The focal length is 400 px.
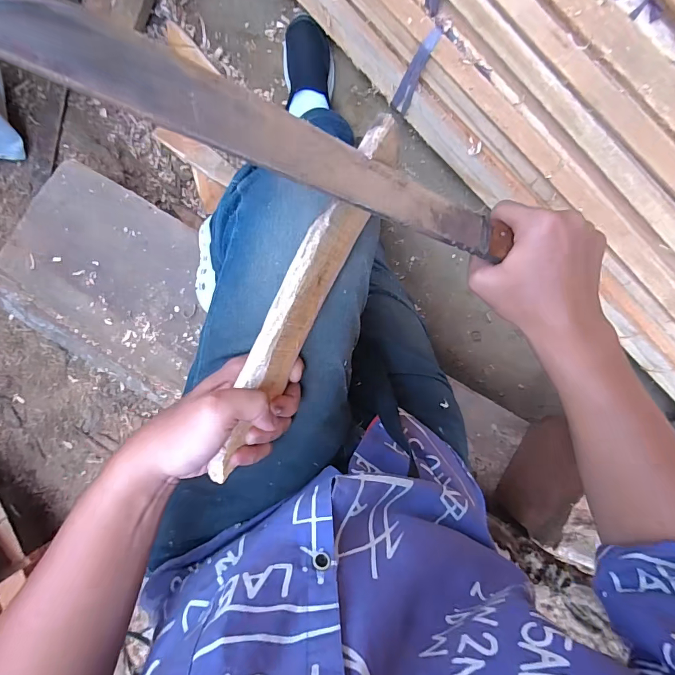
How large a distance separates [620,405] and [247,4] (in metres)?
0.99

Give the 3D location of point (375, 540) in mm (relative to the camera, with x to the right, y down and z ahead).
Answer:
(29, 152, 301)

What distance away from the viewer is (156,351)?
740 millimetres

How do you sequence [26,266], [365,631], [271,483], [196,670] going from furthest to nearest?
1. [26,266]
2. [271,483]
3. [365,631]
4. [196,670]

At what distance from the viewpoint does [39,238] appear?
72.2 cm

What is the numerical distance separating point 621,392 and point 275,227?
27.5cm

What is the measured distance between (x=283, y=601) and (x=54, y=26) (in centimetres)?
31.4

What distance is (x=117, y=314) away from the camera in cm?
73.6

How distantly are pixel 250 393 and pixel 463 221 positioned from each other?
189 millimetres

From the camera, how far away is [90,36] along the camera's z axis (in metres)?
0.19

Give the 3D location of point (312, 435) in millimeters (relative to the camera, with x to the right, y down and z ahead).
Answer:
(-22, 86, 352)

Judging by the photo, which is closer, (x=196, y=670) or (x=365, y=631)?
(x=196, y=670)

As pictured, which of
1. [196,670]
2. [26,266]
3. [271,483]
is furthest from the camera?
[26,266]

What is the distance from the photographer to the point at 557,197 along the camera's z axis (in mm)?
627

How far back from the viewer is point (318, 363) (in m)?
0.33

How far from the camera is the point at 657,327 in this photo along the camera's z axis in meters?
0.65

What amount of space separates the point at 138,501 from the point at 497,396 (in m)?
0.82

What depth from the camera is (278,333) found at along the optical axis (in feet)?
0.86

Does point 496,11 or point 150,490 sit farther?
point 496,11

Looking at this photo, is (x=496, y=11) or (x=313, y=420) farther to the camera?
(x=496, y=11)

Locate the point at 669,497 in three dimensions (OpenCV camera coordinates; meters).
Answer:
(0.221, 0.106, 0.266)

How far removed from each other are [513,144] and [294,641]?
0.69m

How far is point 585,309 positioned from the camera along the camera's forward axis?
284 millimetres
